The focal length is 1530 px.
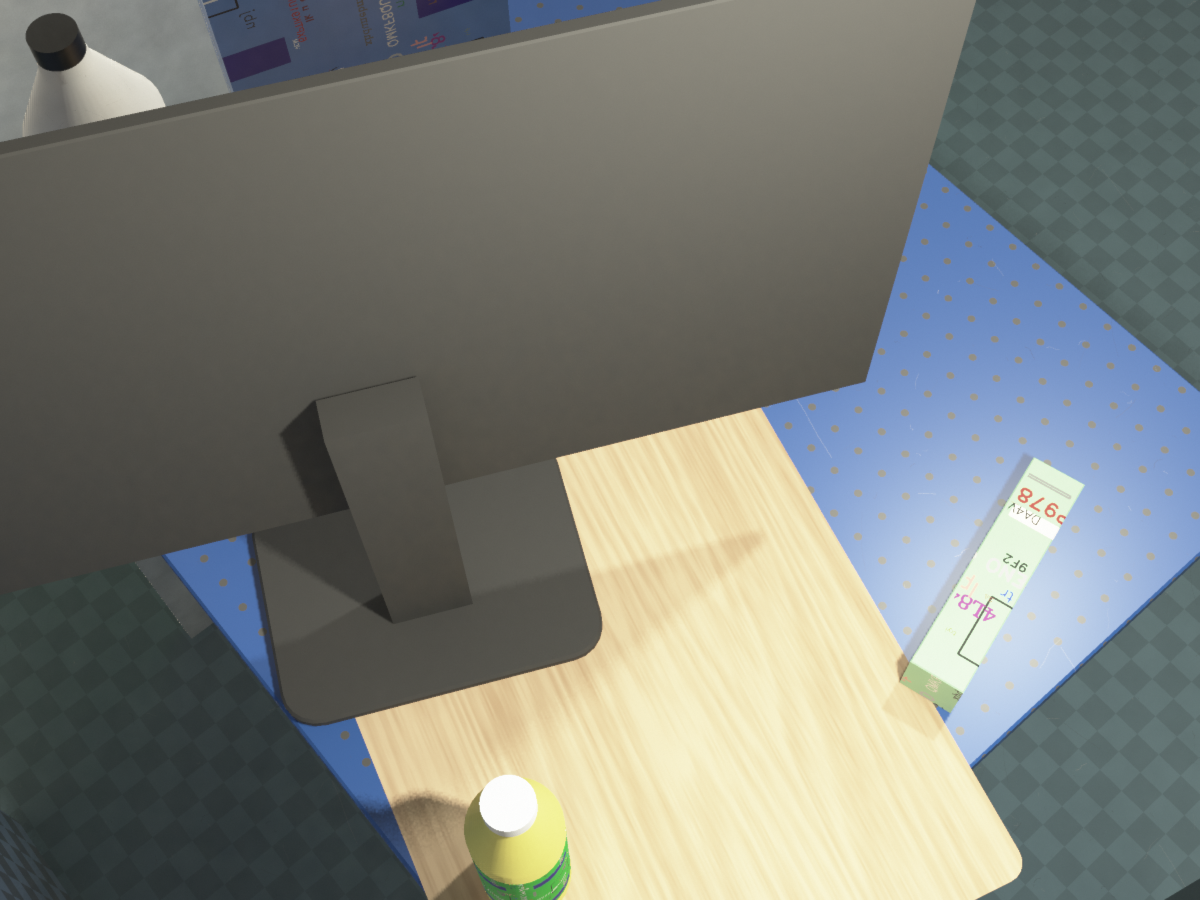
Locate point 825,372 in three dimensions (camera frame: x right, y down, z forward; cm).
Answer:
(13.8, -4.7, 93.4)

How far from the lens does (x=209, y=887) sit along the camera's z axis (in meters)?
1.826

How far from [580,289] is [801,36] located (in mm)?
186

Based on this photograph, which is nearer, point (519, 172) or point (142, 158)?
point (142, 158)

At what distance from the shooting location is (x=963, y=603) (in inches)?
39.28

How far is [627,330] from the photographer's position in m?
0.827

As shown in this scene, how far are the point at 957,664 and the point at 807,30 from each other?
478mm

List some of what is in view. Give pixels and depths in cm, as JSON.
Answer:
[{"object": "box", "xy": [991, 585], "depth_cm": 100.3}]

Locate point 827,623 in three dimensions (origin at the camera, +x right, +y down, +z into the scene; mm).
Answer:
(155, 118, 1039)

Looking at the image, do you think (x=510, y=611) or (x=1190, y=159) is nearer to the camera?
(x=510, y=611)

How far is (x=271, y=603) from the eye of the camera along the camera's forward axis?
40.95 inches

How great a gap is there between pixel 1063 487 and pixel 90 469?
626 millimetres

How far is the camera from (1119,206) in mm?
2255

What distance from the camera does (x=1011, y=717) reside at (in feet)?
3.307

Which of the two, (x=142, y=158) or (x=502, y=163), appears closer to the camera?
(x=142, y=158)

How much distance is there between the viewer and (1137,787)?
186.6cm

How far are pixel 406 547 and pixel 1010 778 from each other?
46.43 inches

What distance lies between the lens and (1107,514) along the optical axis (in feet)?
3.521
